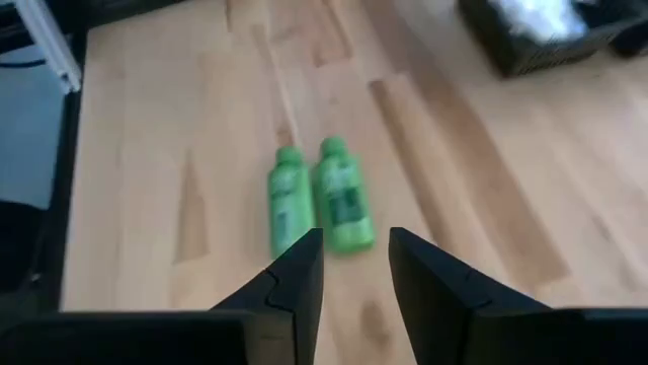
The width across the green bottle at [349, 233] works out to 0.04 metres.
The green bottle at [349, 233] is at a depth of 0.25 metres.
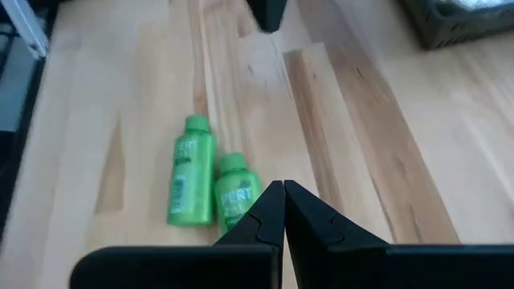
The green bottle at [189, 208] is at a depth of 0.21 metres.
